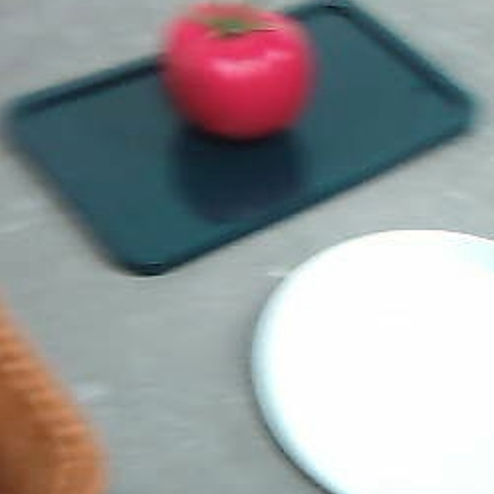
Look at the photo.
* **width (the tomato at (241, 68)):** 0.090 meters
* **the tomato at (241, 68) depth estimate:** 0.508 meters
